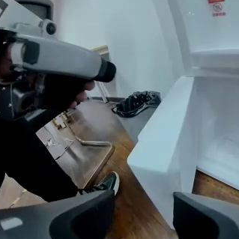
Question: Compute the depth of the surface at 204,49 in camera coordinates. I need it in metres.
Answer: 0.180m

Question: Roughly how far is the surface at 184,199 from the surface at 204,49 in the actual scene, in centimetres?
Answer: 27.6cm

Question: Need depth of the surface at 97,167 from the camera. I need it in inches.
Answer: 26.4in

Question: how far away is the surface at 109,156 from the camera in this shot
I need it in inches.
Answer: 29.6in

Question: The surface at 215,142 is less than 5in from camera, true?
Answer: no

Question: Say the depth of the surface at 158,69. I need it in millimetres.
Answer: 528mm

